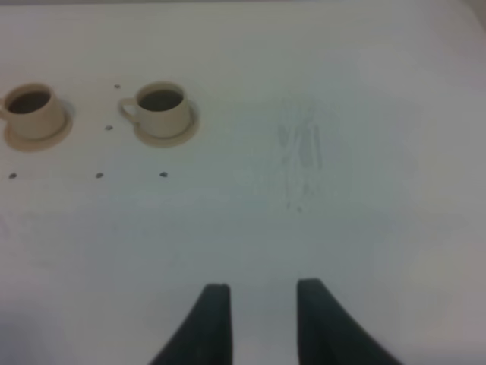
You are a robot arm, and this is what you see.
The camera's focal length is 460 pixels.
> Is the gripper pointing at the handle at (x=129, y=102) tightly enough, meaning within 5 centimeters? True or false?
false
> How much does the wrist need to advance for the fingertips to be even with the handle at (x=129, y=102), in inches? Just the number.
15.8
